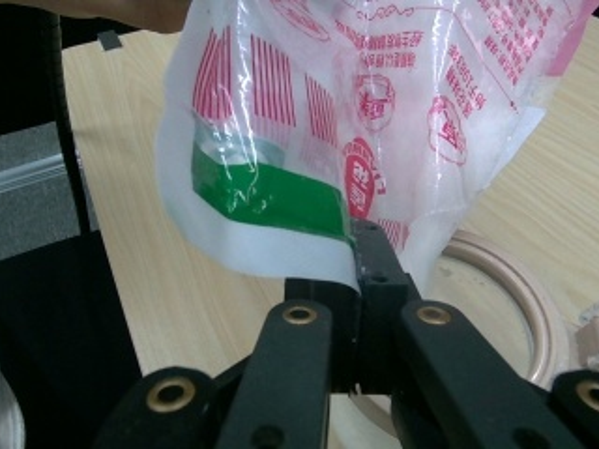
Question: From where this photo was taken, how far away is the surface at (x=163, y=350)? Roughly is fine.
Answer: 23 cm

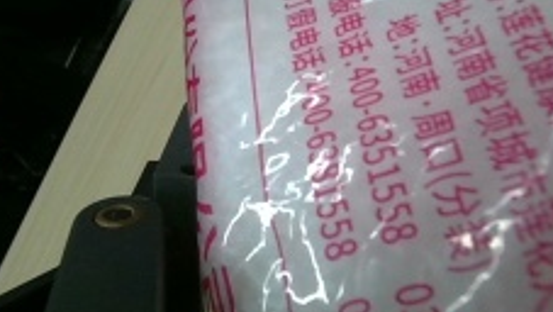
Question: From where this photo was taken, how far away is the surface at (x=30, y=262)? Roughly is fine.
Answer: 48 cm

